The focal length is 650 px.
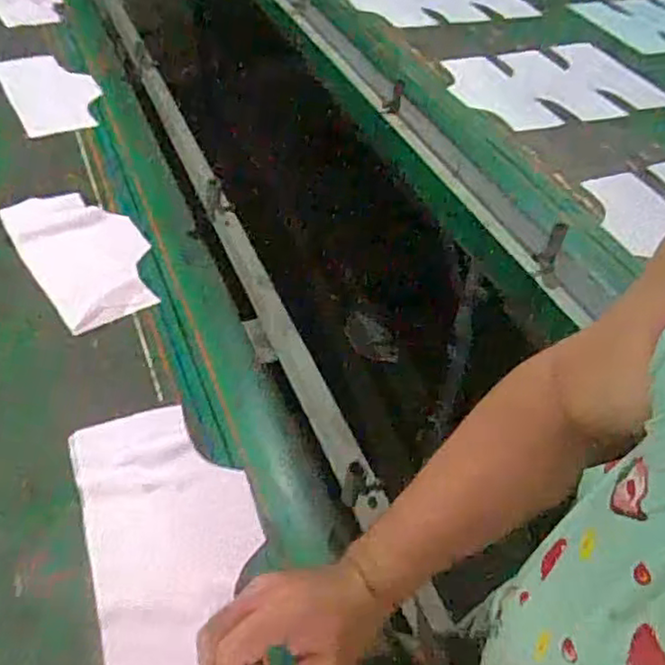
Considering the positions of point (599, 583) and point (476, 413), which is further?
point (476, 413)

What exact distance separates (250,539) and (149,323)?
32.5 centimetres

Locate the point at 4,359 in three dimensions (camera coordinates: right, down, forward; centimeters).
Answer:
(-37.8, 3.2, 75.5)

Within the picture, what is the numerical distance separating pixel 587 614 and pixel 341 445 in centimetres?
38.0

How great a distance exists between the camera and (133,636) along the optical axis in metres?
0.539

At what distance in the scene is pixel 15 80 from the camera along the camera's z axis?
1296 mm

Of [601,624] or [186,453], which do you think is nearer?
[601,624]

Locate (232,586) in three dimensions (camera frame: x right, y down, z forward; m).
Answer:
(-0.091, 0.230, 0.580)

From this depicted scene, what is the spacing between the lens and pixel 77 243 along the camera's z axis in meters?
0.911

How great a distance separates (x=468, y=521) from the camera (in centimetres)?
51.7

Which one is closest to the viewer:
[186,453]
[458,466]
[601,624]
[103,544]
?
[601,624]

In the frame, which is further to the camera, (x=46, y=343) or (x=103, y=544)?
(x=46, y=343)

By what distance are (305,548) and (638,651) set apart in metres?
0.378

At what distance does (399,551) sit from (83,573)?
0.965ft

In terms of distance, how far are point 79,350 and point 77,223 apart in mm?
244

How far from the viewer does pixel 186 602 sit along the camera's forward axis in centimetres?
56.7

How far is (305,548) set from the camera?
63.7cm

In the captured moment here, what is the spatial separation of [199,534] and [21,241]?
529 mm

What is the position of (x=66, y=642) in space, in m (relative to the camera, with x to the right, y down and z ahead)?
(-0.222, 0.259, 0.538)

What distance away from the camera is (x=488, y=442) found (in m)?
0.534

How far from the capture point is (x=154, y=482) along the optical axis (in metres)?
0.649

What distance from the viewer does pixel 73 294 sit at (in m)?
0.830

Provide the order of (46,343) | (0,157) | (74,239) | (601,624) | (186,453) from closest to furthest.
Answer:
(601,624), (186,453), (46,343), (74,239), (0,157)
